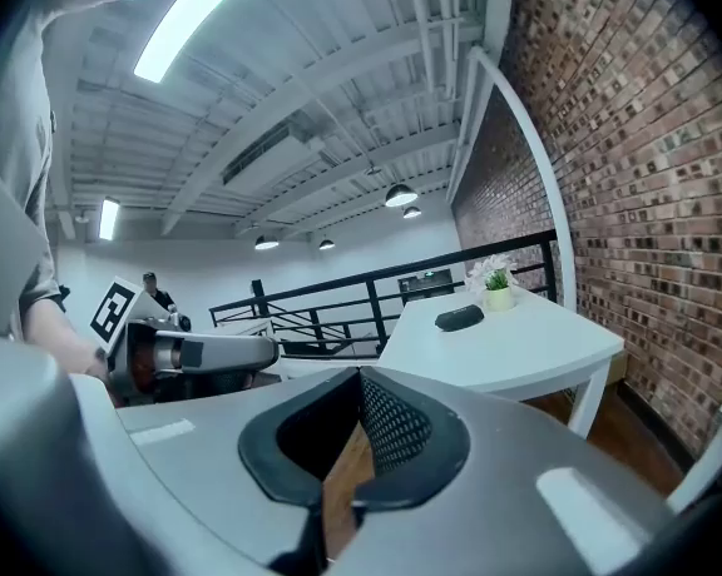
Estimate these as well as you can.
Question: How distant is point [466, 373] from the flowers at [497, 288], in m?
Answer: 0.40 m

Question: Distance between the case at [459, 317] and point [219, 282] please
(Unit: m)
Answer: 4.97 m

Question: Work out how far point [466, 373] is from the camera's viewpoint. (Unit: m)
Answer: 0.37 m

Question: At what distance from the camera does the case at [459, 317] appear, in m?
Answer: 0.58 m

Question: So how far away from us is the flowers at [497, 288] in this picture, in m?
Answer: 0.60 m

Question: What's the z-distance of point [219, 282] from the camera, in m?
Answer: 3.90 m

